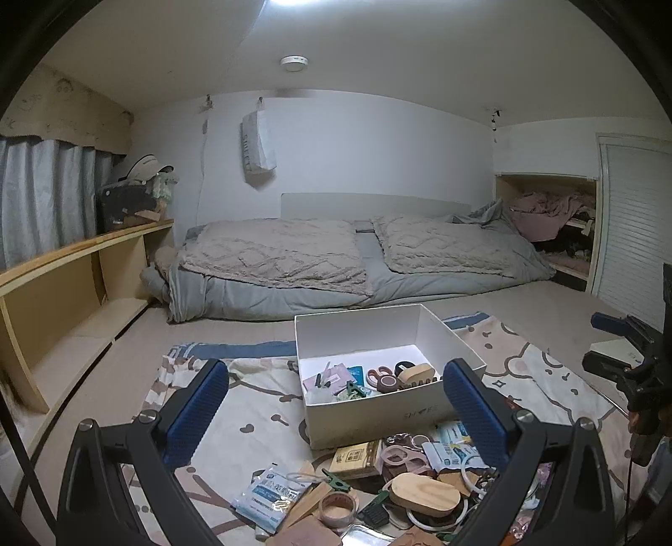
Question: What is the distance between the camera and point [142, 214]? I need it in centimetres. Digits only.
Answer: 84

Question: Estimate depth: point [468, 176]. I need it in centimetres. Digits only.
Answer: 136

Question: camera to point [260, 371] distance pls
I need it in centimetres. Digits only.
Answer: 53

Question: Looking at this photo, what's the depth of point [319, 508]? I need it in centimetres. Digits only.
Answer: 22

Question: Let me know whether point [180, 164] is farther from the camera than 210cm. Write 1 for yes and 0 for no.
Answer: 0

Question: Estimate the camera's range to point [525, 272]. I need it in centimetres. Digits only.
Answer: 107

